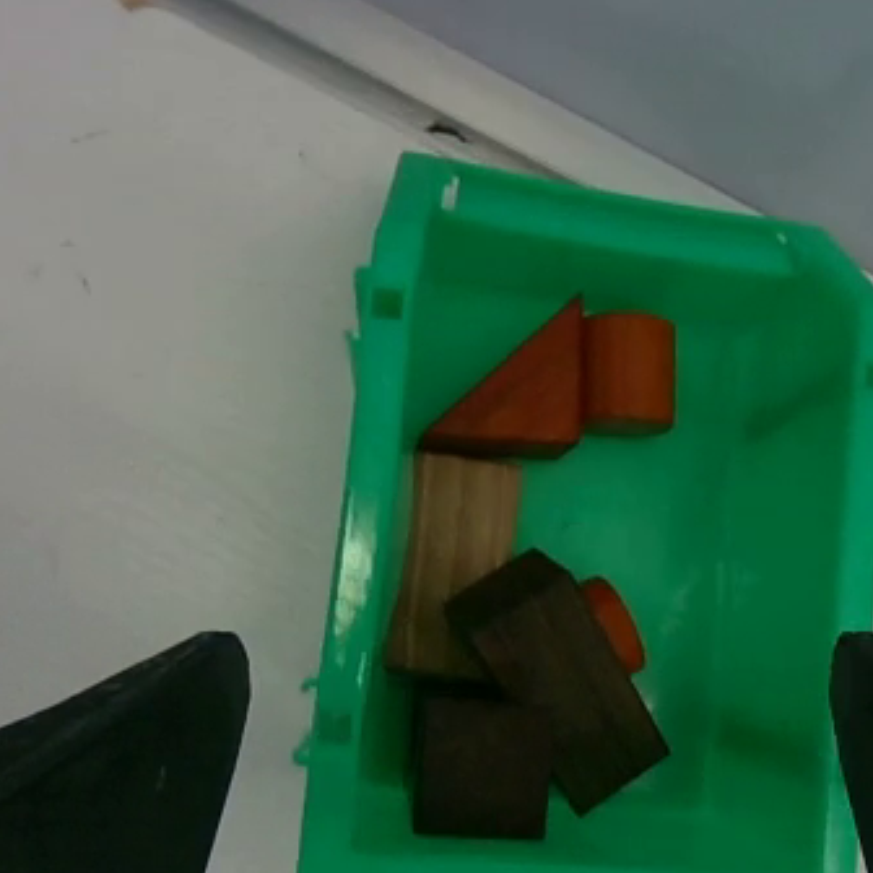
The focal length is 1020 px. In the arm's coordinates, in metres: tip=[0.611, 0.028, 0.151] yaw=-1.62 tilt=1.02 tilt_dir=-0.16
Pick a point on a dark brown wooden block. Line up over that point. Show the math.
Dark brown wooden block: pixel (526, 619)
Going straight down, the gripper lands at: (475, 703)
Gap right in the picture ≈ 0.012 m
Gap up in the picture ≈ 0.021 m
Picture right, in the arm's axes = (cos(yaw), sin(yaw)) = (cos(-1.62), sin(-1.62)) = (-0.049, -0.999)
Picture up, in the arm's axes = (-sin(yaw), cos(yaw)) = (0.999, -0.049)
Move = gap right × picture right + gap up × picture up = 0.012 × (-0.049, -0.999) + 0.021 × (0.999, -0.049) = (0.020, -0.013) m
New position = tip + move = (0.611, 0.028) + (0.020, -0.013) = (0.631, 0.015) m
Length of the move = √(0.020² + (-0.013)²) = 0.024 m
Lined up already (within 0.02 m)? 0.024 ≥ 0.02, so no
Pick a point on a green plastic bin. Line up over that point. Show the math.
Green plastic bin: pixel (733, 526)
Going straight down, the gripper lands at: (475, 703)
Gap right in the picture ≈ 0.080 m
Gap up in the picture ≈ 0.052 m
Picture right, in the arm's axes = (cos(yaw), sin(yaw)) = (cos(-1.62), sin(-1.62)) = (-0.049, -0.999)
Picture up, in the arm's axes = (-sin(yaw), cos(yaw)) = (0.999, -0.049)
Move = gap right × picture right + gap up × picture up = 0.080 × (-0.049, -0.999) + 0.052 × (0.999, -0.049) = (0.048, -0.082) m
New position = tip + move = (0.611, 0.028) + (0.048, -0.082) = (0.659, -0.054) m
Length of the move = √(0.048² + (-0.082)²) = 0.095 m
Lined up already (within 0.02 m)? 0.095 ≥ 0.02, so no
